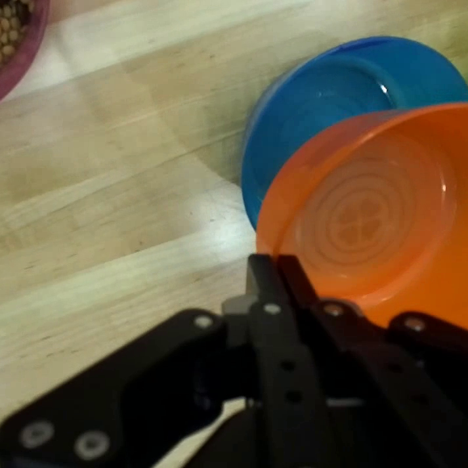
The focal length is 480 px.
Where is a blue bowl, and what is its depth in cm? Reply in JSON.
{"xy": [295, 112], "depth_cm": 24.9}
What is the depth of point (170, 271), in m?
0.300
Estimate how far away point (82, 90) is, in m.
0.246
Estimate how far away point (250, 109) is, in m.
0.263
